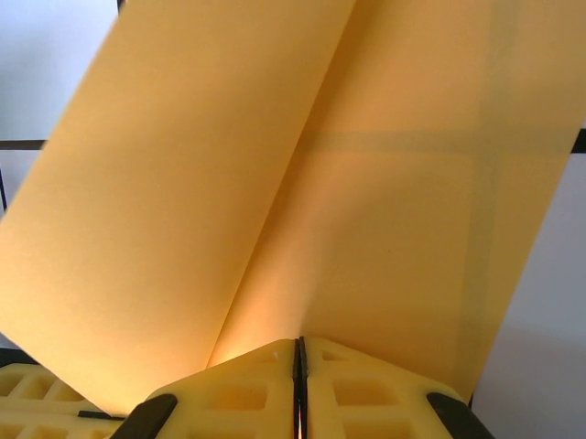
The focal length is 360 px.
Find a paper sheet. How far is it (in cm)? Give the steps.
Position in the image: (391, 251)
Endpoints: (299, 143), (533, 239)
Apparent span = √((533 - 299)² + (239 - 143)²) = 253 px
Physical span ≈ 4.8 cm
Distance = focal length · physical span / apparent span = 360 · 4.8 / 253 = 6.8 cm
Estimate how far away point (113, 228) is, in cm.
7.1
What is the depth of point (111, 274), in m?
0.075
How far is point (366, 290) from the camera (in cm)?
7.9
